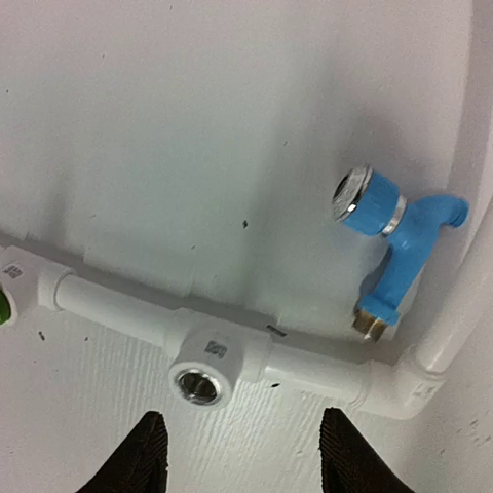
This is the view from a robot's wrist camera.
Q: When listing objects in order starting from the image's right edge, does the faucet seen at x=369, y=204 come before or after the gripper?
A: Before
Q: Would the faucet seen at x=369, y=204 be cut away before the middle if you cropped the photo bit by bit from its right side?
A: Yes
